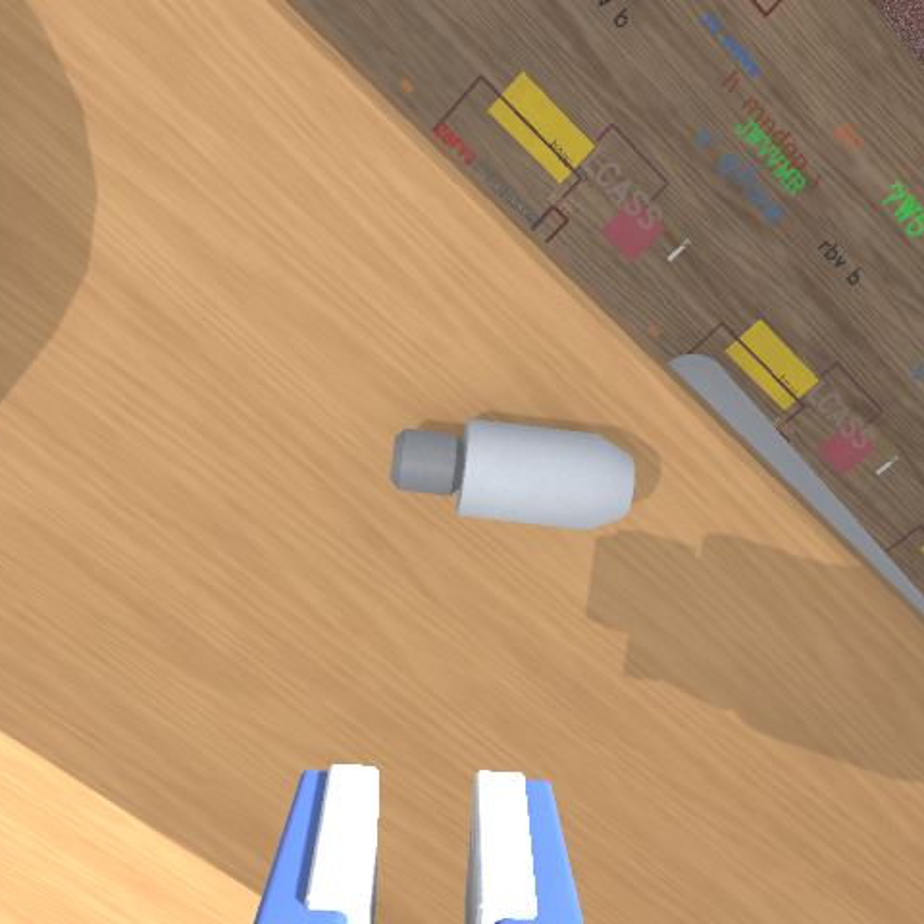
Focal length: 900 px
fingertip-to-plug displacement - Right by 1.6 cm, up by 1.8 cm, forward by 7.1 cm.
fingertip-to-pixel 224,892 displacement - Left by 5.7 cm, down by 11.6 cm, forward by 8.9 cm.
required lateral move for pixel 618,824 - Right.
